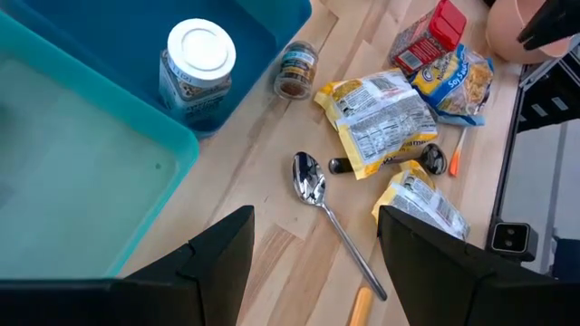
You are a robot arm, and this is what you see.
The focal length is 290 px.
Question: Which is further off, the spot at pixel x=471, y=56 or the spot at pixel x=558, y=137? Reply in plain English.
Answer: I'd go with the spot at pixel x=558, y=137.

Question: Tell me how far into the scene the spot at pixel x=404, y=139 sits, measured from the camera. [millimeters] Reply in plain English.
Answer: It's 352 millimeters away.

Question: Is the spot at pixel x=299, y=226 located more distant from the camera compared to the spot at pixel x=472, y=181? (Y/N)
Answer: N

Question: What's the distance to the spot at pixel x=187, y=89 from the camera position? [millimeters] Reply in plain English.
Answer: Its depth is about 206 millimeters.

